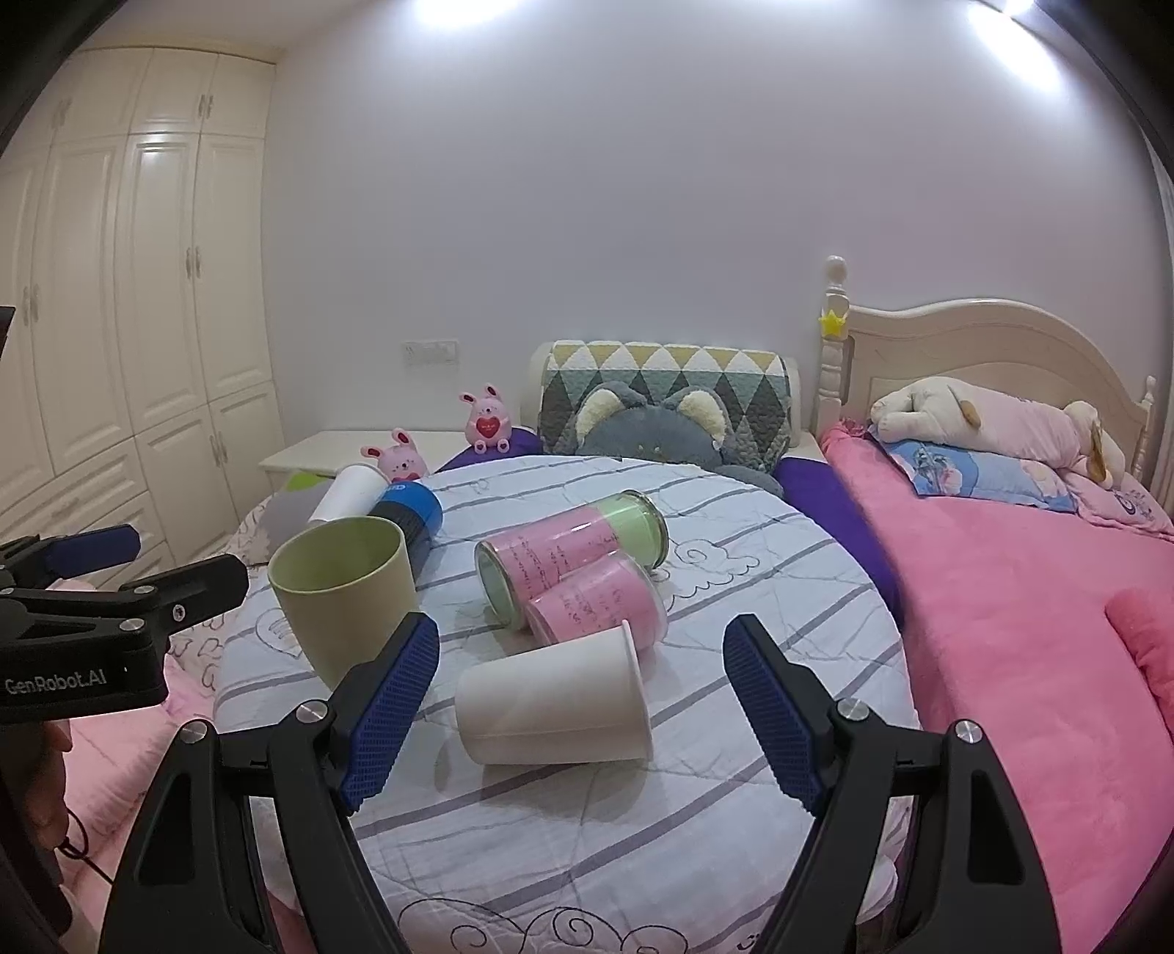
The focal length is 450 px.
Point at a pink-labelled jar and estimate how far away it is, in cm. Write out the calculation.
Pixel: (609, 591)
Endpoints: (544, 643), (654, 588)
Apparent size = √((654 − 544)² + (643 − 588)²) = 123 px
Physical size ≈ 7.0 cm
Distance from the camera = focal length × physical size / apparent size = 450 × 7.0 / 123 = 25.6 cm
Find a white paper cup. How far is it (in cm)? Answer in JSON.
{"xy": [556, 704], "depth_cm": 18.1}
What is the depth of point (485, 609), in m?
0.33
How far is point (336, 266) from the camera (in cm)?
141.1
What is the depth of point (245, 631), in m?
0.28
